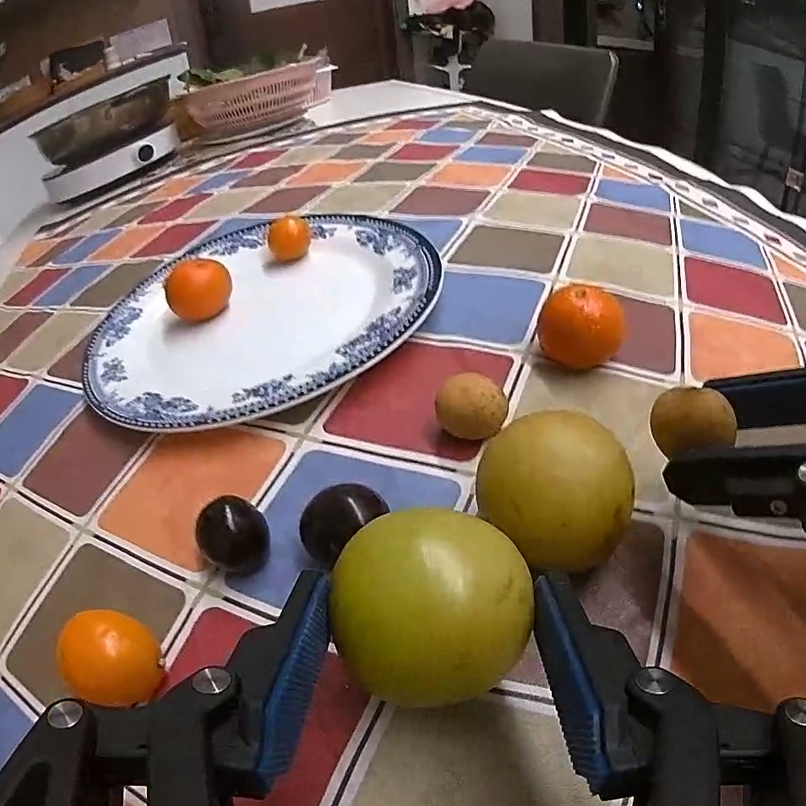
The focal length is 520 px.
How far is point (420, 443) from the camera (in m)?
0.205
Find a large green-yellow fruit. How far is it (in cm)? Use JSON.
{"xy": [430, 591], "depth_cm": 9.4}
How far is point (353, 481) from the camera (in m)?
0.195
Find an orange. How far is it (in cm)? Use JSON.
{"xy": [580, 328], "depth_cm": 20.9}
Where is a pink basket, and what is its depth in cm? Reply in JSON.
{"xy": [266, 100], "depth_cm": 62.1}
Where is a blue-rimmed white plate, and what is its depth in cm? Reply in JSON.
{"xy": [299, 328], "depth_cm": 26.5}
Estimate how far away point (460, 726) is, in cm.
13.2
